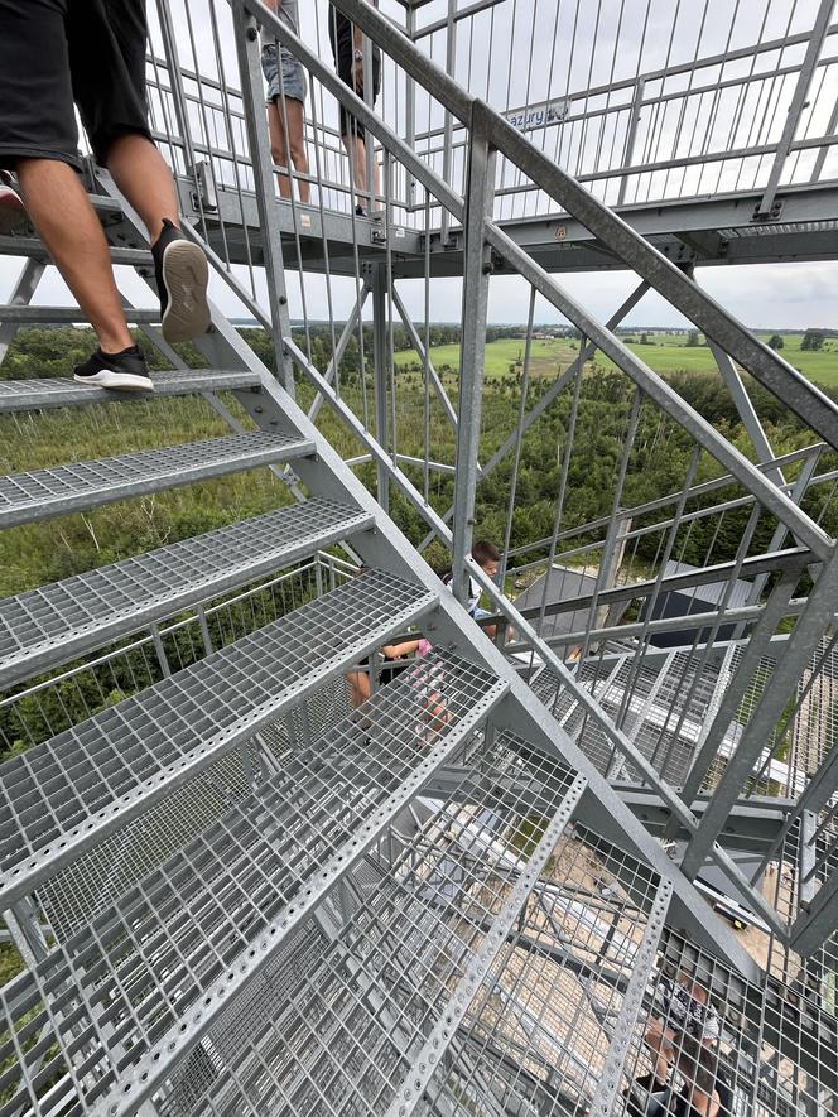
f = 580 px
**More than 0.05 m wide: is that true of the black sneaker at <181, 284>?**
yes

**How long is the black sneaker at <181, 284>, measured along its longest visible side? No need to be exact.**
0.3 m

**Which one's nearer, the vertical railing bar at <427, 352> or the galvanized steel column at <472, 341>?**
the galvanized steel column

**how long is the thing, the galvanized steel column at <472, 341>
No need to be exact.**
1.0 m

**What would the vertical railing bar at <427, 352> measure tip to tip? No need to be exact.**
0.8 m

